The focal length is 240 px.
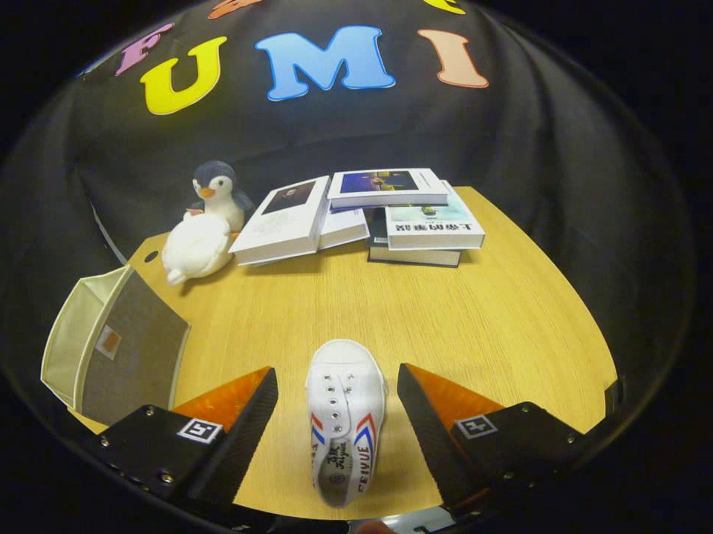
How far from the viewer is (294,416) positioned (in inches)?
9.14

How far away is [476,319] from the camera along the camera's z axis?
30.8 cm

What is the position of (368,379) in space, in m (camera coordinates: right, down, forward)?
(0.015, 0.132, 0.226)

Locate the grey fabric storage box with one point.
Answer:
[114, 348]

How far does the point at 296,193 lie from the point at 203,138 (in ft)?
1.324

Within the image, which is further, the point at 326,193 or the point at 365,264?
the point at 326,193

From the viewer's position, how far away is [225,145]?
0.561 m

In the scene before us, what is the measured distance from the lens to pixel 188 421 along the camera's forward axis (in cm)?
5.7

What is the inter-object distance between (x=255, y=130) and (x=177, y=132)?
0.889ft

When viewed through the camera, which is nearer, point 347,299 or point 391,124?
point 347,299

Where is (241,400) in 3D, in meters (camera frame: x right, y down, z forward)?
(-0.054, 0.073, 0.090)

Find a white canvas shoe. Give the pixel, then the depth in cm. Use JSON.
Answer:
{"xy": [344, 404], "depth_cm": 20.0}

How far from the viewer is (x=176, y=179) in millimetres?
590

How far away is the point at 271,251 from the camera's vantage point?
1.242 ft

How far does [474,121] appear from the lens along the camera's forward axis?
529 millimetres

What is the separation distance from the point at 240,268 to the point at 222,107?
55.5 centimetres

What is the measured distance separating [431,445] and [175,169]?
35.78 inches

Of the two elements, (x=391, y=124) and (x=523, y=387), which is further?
(x=391, y=124)

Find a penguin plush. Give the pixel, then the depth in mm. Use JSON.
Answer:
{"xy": [217, 192], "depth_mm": 448}

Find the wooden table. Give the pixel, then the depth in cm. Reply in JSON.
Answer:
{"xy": [448, 319], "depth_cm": 31.6}

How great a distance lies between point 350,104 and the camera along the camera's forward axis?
20.53 inches

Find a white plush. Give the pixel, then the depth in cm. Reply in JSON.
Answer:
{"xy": [197, 248], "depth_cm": 39.8}
